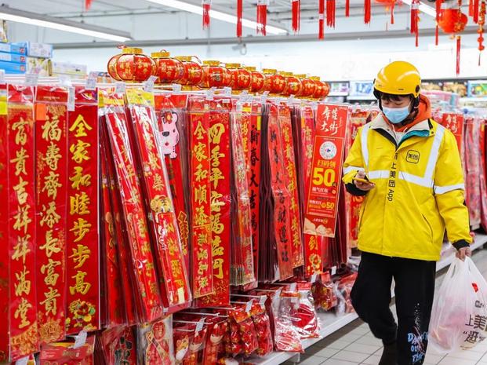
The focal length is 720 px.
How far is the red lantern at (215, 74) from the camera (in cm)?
462.9
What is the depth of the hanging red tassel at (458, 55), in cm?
653.3
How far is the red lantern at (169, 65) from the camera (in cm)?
418.8
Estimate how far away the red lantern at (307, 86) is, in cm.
562.1
